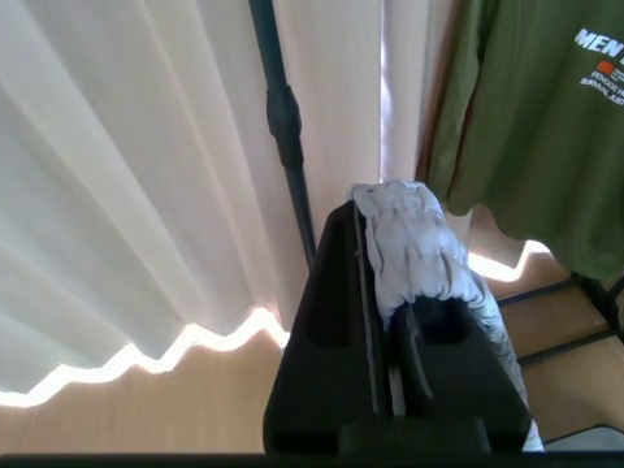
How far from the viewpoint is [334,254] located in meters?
0.106

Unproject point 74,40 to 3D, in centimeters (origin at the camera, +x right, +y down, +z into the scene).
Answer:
(-27.0, -22.0, 49.8)

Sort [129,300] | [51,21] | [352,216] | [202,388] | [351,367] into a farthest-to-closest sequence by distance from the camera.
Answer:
[202,388], [129,300], [51,21], [352,216], [351,367]

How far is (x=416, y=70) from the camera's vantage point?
582 mm

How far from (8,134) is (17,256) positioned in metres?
0.243

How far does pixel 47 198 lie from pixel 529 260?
1.165 metres

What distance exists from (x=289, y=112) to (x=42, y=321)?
0.819 m

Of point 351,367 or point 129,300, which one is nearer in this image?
point 351,367

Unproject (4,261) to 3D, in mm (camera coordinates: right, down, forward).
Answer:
(-536, 49, 770)

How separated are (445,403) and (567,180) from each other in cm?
65.4

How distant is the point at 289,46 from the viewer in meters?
0.599

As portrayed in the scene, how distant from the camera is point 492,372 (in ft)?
0.255

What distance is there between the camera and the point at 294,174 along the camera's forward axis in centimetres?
49.4

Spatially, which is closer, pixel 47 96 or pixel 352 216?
pixel 352 216

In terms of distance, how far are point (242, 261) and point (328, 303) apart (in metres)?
0.910

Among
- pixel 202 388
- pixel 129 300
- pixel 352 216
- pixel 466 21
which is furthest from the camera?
pixel 202 388

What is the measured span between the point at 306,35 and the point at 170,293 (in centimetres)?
68.7

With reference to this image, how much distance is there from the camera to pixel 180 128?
2.167 feet

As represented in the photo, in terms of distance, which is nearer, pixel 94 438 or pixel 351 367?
pixel 351 367

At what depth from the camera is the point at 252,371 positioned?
1.135m

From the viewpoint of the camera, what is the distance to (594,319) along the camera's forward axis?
106.8cm

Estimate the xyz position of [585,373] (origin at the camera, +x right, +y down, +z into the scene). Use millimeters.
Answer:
(662, 339, 992)

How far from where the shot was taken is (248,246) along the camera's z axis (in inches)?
36.77
